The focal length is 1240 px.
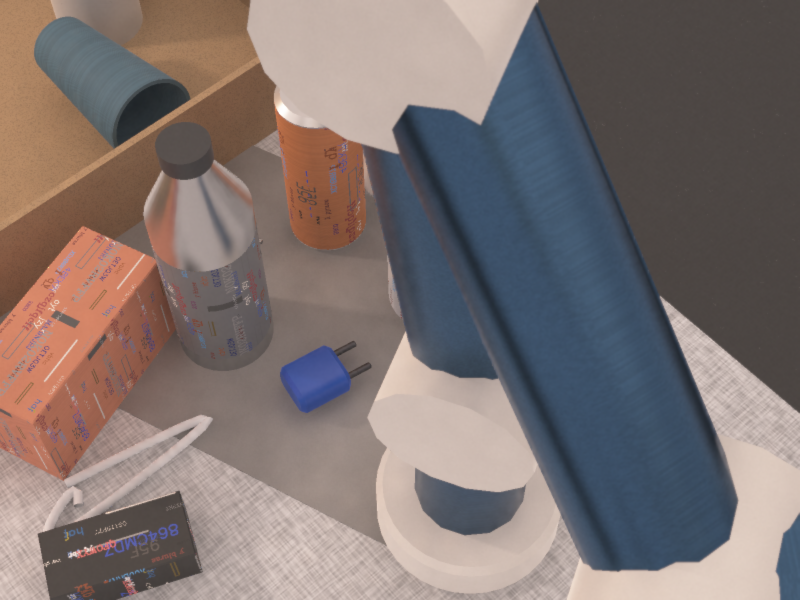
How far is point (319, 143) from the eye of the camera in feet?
2.490

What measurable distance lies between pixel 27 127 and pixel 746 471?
2.120 feet

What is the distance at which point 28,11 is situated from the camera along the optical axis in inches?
38.87

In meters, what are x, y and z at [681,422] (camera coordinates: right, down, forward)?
(0.097, 0.042, 0.427)

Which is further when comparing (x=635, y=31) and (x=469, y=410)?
(x=635, y=31)

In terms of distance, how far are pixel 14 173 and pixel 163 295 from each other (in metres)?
0.191

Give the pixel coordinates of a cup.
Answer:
(106, 80)

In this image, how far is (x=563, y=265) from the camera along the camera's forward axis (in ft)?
1.336

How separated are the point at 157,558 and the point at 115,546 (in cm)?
2.6

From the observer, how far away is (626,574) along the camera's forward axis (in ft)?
1.437

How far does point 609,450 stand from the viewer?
0.423 meters

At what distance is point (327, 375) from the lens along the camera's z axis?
2.547 ft

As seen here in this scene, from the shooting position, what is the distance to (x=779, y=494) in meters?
0.452

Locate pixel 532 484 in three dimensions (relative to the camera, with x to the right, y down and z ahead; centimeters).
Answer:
(7.7, 10.7, 71.9)

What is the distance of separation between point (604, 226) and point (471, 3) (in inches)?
3.60

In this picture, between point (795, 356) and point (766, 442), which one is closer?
point (766, 442)

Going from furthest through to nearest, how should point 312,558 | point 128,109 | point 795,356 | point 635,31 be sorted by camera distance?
point 635,31 > point 795,356 > point 128,109 > point 312,558

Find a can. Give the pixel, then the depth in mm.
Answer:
(320, 179), 788 mm

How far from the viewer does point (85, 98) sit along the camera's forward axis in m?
0.856
